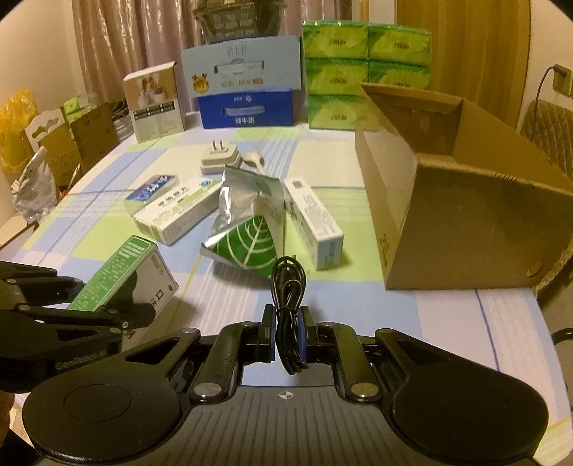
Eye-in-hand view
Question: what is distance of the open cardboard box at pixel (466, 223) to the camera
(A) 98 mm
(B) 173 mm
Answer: B

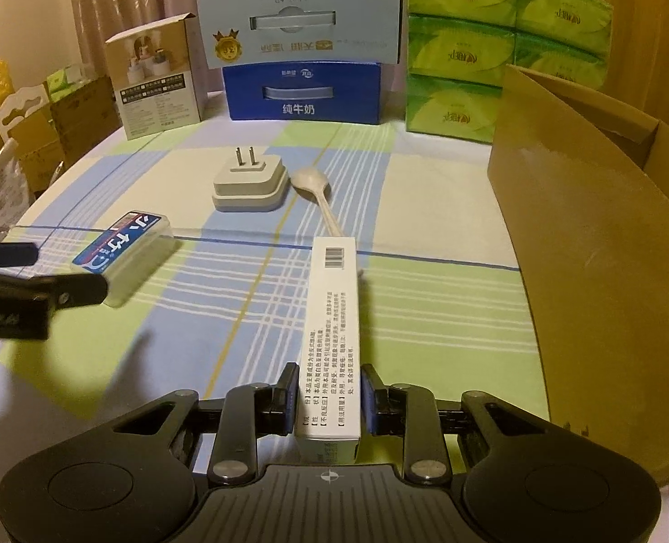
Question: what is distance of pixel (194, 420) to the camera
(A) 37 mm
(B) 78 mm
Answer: B

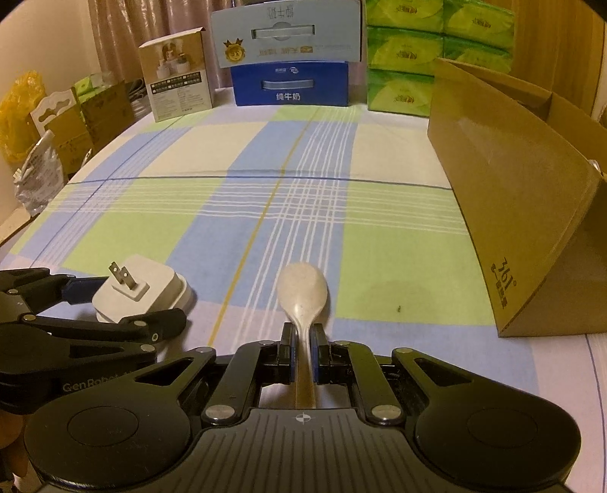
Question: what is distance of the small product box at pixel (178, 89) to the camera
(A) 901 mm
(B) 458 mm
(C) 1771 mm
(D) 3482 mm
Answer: B

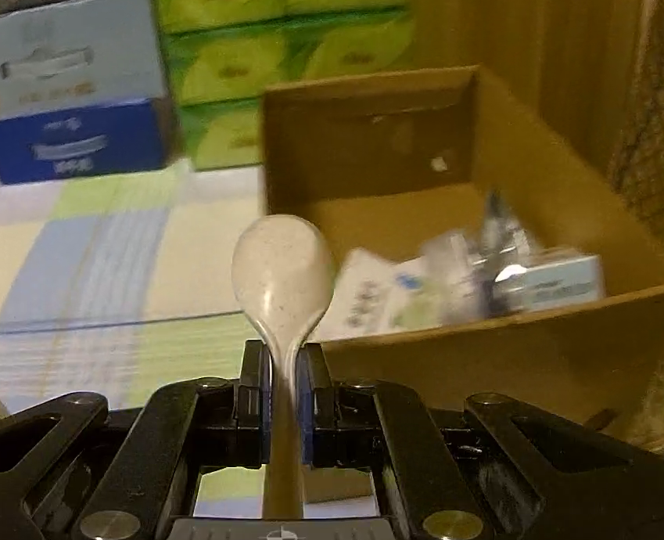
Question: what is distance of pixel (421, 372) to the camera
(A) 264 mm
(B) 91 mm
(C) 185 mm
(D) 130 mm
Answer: A

